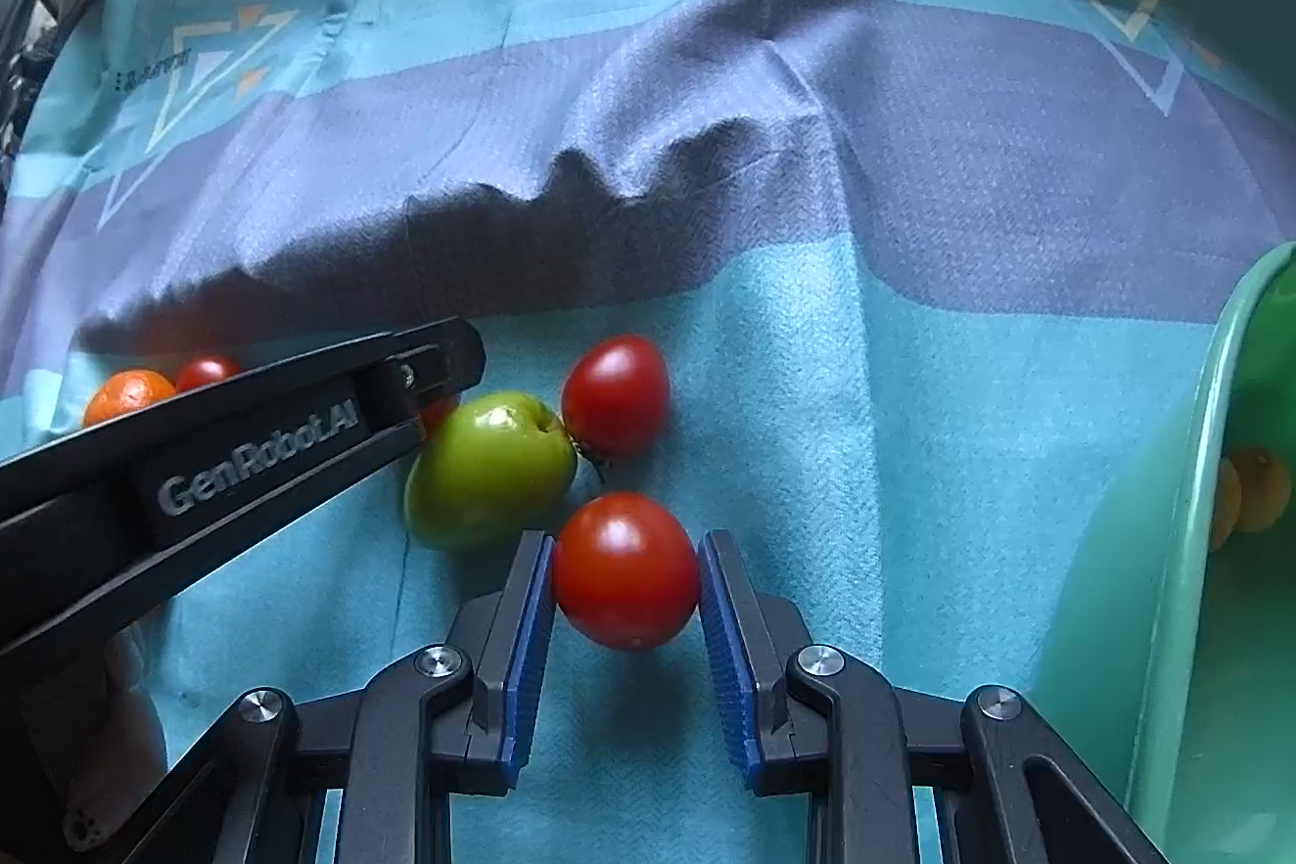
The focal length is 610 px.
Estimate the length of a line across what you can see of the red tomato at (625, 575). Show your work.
Real size ≈ 3.1 cm
Endpoints: (625, 492), (625, 649)
Size in the image = 649 − 492 = 157 px
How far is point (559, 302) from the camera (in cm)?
16.5
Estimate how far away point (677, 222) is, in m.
0.15
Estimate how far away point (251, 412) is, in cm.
8.8
